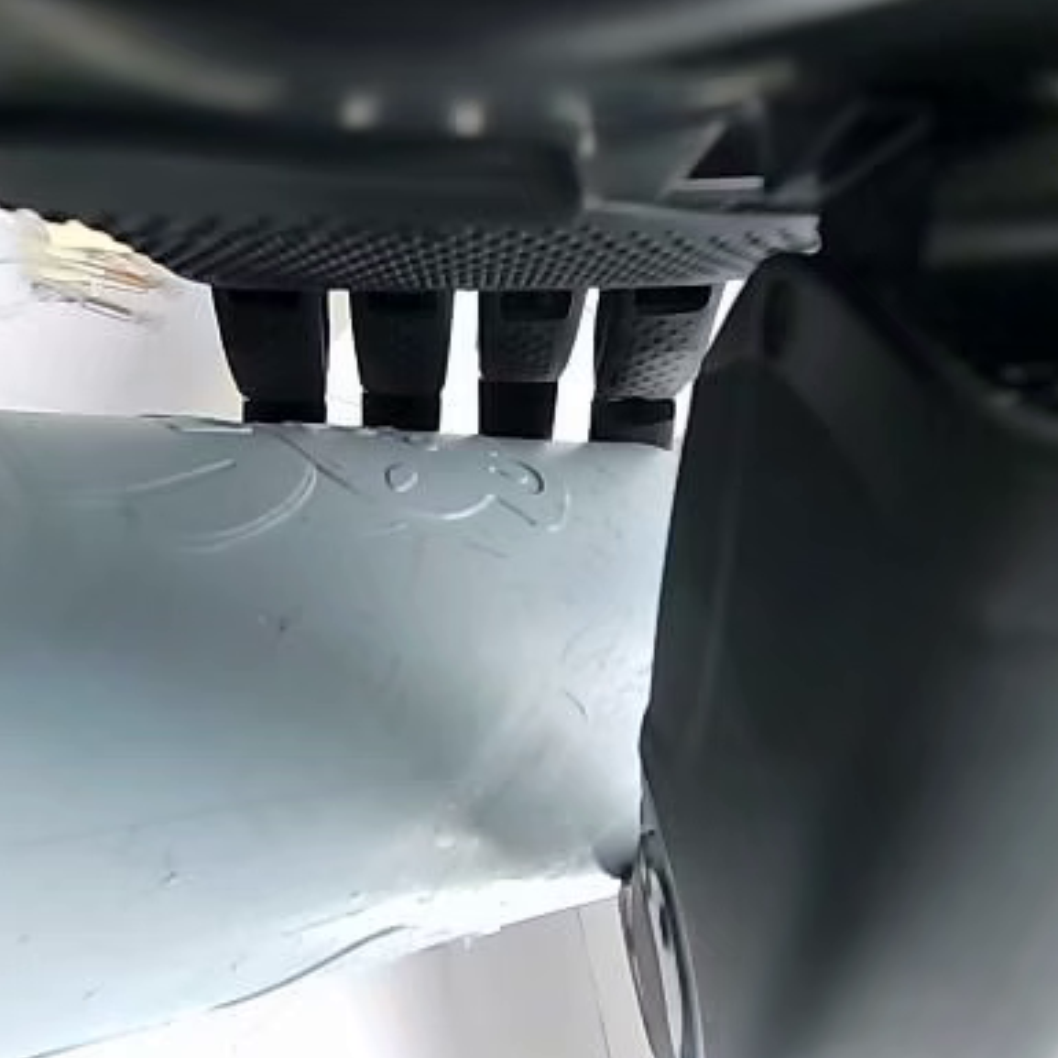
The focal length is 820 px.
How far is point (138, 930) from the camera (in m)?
0.076
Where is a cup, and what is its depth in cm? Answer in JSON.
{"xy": [256, 724], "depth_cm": 8.1}
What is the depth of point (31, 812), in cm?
7.2
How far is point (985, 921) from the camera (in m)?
0.054
